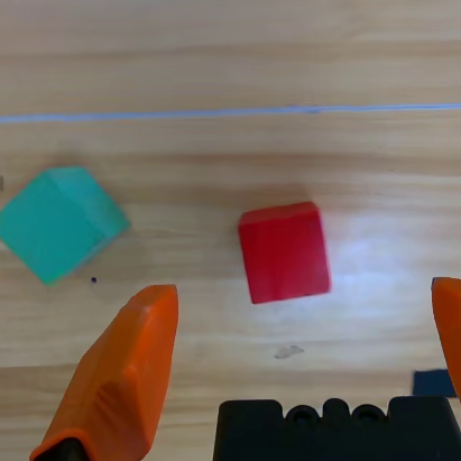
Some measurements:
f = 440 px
Q1. Estimate the distance that separates the red cube at pixel column 282, row 252 and the green cube at pixel column 58, row 222. Use cm. Answer in a sentence.
A1. The estimated distance from the green cube at pixel column 58, row 222 to the red cube at pixel column 282, row 252 is 10.5 cm.

Q2. Check whether the green cube at pixel column 58, row 222 measures more than 12 cm from side to side.
A2. No.

Q3. Give me the range from the camera to the red cube at pixel column 282, row 252. Use cm. Answer in a sentence.
A3. The estimated depth of the red cube at pixel column 282, row 252 from the camera is 21.1 cm.

